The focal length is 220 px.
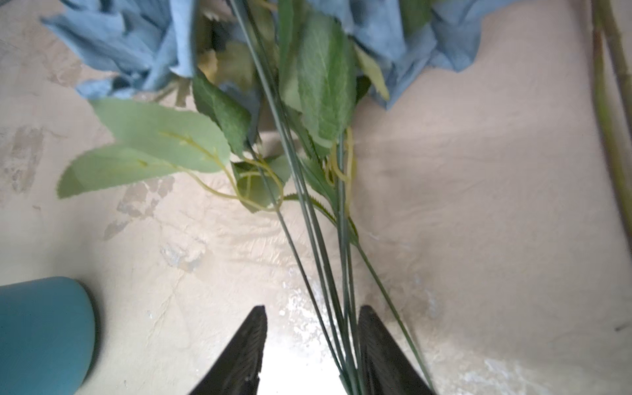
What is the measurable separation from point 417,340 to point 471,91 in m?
0.135

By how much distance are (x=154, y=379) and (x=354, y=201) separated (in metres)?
0.195

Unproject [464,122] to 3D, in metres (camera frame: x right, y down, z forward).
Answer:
(0.088, -0.039, 0.128)

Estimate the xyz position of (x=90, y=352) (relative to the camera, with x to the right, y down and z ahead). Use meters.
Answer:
(-0.182, 0.121, 0.182)

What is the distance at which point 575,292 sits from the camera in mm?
103

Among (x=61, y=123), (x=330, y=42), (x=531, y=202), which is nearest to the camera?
(x=330, y=42)

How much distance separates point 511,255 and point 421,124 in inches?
3.17

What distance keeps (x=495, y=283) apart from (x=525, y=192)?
0.153 ft

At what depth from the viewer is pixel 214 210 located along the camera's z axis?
17.3 cm

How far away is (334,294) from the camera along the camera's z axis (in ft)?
0.385

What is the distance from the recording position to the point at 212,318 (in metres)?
0.160

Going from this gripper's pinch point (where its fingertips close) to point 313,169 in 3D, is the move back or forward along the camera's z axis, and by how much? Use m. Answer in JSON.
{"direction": "forward", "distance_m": 0.025}

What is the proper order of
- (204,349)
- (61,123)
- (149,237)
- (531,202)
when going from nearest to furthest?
(531,202) < (204,349) < (149,237) < (61,123)

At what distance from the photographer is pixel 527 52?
0.124m

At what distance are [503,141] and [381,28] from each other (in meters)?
0.093

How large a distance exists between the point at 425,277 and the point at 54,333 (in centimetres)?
26.3

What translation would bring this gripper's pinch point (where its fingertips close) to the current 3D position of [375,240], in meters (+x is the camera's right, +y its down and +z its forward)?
(0.039, -0.025, 0.039)

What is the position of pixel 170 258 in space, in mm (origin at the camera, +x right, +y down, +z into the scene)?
(-114, 48, 179)

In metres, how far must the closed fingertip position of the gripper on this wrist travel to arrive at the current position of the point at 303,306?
0.049

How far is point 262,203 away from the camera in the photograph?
132 millimetres

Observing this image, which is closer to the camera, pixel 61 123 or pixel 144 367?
pixel 144 367

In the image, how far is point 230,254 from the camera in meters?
0.163

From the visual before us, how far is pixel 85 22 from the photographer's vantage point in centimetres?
8.7

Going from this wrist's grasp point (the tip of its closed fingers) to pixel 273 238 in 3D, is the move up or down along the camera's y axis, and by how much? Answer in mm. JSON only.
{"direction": "up", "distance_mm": 22}

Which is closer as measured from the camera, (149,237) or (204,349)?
(204,349)

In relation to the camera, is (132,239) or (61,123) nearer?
(132,239)

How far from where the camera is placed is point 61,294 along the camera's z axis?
0.182 meters
